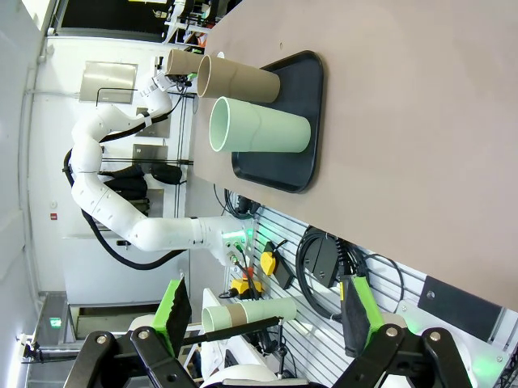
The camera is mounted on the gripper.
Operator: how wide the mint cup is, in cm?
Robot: Approximately 7.5 cm.
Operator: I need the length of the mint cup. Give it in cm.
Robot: Approximately 17.6 cm.
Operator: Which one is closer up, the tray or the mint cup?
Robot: The mint cup.
